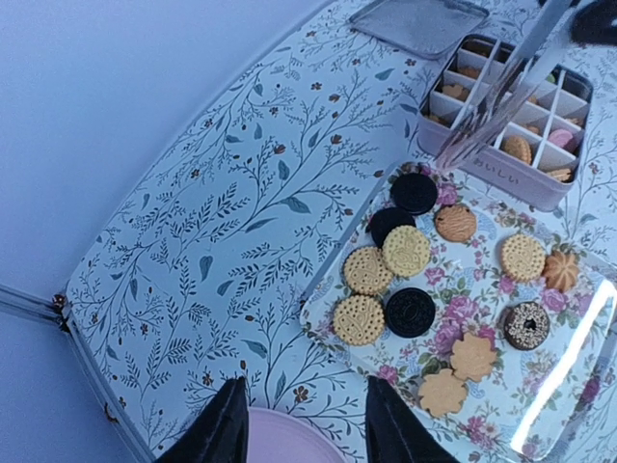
Which object is more distant from the gripper's fingertips, the pale pink divided box at (564,100) or the round pink plate at (280,438)?
The pale pink divided box
If the pale pink divided box at (564,100) had to go to where the floral tray at (517,412) is, what would the move be in the camera's left/right, up/down and forward/back directions?
4.2 inches left; 12.3 inches down; 2.2 inches back
